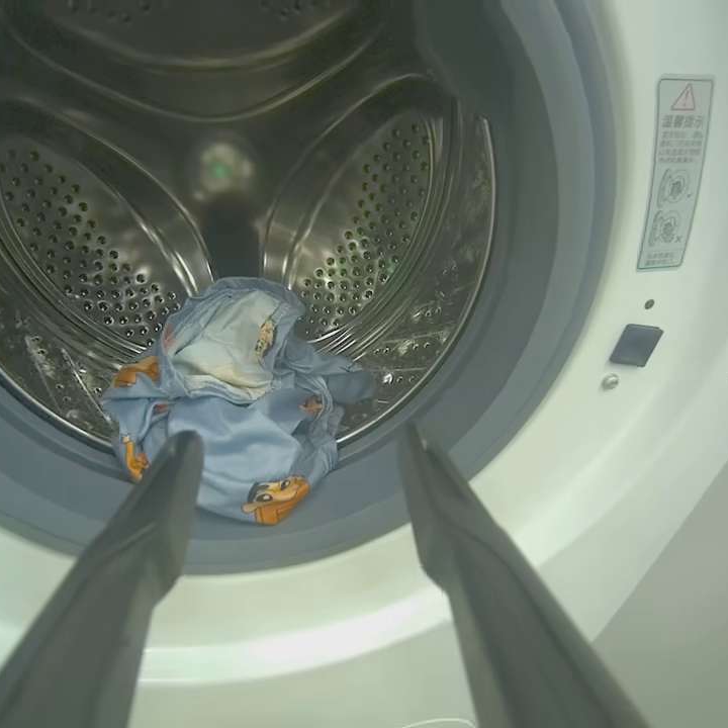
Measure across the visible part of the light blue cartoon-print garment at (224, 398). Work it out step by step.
True size ≈ 13.7 cm
Edge pixels: (160, 334), (314, 487)
Apparent size = √((314 − 160)² + (487 − 334)²) = 217 px
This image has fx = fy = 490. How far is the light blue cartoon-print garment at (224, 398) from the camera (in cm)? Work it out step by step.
Distance from the camera = focal length × true size ÷ apparent size = 490 × 13.7 ÷ 217 = 30.9 cm
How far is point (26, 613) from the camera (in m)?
0.265
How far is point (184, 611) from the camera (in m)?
0.290
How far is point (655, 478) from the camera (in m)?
0.271
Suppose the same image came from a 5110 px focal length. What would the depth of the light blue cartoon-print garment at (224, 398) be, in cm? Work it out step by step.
Distance from the camera = focal length × true size ÷ apparent size = 5110 × 13.7 ÷ 217 = 322.6 cm
